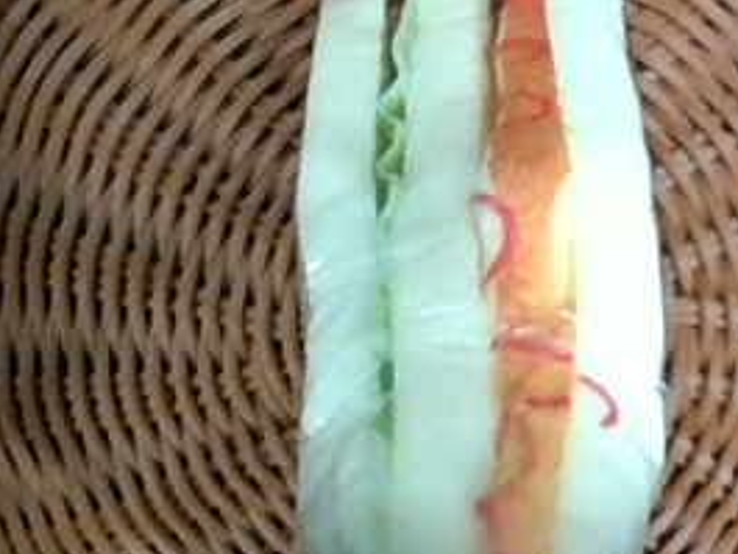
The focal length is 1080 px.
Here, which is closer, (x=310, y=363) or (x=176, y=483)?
(x=310, y=363)

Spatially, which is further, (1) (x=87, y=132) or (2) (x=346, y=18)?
(1) (x=87, y=132)

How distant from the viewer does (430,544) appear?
12.9cm

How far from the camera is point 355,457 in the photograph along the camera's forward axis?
13.9 centimetres

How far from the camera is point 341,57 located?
0.177m

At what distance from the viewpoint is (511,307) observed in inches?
5.52

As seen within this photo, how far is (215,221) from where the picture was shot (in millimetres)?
215

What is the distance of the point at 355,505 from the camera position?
13.6 cm

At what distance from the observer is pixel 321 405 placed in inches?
5.74

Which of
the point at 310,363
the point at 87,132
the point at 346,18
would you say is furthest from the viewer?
the point at 87,132

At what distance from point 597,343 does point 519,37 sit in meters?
0.053

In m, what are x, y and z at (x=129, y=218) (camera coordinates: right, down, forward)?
(-0.045, -0.012, 0.217)

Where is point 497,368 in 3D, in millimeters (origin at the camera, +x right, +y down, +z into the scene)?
(16, 11, 137)

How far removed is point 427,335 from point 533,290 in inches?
0.58

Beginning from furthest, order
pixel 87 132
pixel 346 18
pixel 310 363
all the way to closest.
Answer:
1. pixel 87 132
2. pixel 346 18
3. pixel 310 363

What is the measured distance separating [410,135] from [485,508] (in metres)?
0.058

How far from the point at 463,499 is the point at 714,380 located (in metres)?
0.093

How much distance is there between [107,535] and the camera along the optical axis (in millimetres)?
225

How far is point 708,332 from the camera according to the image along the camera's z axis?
20.3 centimetres

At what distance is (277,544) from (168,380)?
3.8 centimetres

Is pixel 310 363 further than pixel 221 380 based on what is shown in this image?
No

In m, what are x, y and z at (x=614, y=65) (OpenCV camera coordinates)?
(0.037, -0.032, 0.158)

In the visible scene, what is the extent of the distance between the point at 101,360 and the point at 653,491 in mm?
122
